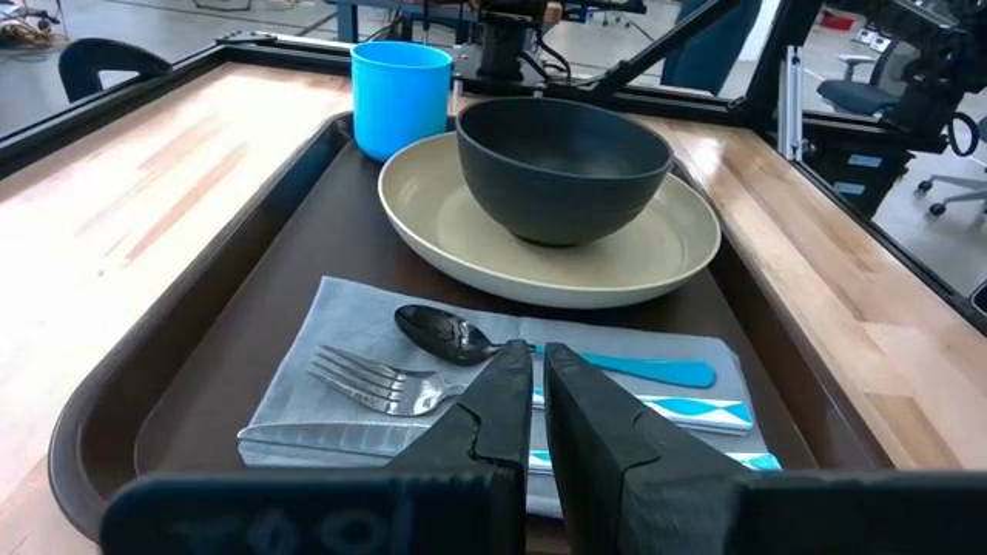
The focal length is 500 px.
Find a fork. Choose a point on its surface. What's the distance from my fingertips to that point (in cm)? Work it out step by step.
Where the fingertips would meet: at (543, 369), depth ≈ 11.0 cm
Fork: at (395, 392), depth ≈ 24.9 cm
Forward = object depth − fingertip depth = 24.9 − 11.0 = 13.9 cm
Right of the fingertips ≈ -6.1 cm
Down from the fingertips ≈ 3.6 cm
Straight-line distance = √(forward² + right² + down²) = √(13.9² + (-6.1)² + 3.6²) = 15.6 cm
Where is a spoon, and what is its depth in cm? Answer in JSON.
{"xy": [437, 330], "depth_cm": 26.8}
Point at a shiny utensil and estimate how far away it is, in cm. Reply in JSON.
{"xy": [704, 415], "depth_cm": 24.6}
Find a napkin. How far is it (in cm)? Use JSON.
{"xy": [347, 324], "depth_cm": 28.3}
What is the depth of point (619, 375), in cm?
26.7
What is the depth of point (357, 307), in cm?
29.1
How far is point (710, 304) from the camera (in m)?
0.336
